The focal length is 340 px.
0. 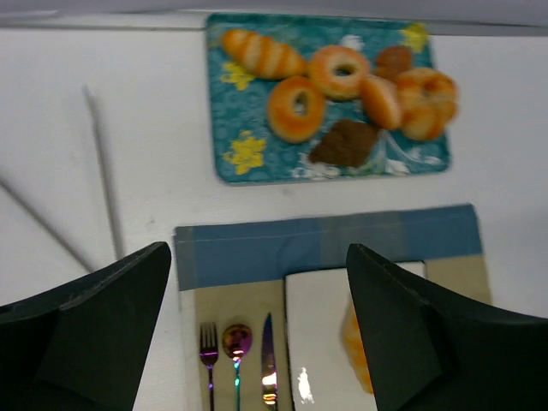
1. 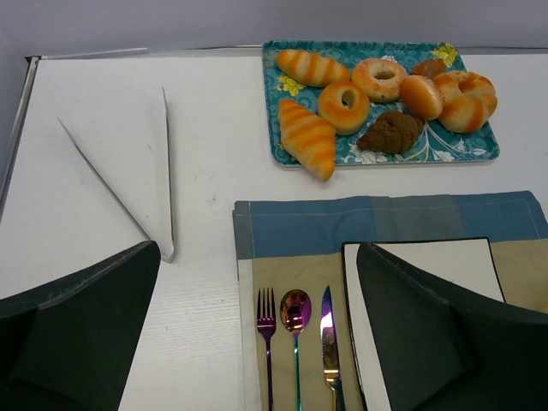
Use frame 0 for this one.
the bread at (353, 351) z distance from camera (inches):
17.1
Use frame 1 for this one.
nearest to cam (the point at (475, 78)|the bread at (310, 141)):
bread at (310, 141)
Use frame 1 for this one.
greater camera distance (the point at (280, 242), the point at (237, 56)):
point at (237, 56)
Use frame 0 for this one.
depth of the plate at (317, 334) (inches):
17.8
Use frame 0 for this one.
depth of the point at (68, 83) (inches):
17.9
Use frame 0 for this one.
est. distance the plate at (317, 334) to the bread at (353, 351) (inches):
2.0
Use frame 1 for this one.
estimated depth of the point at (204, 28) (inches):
22.7
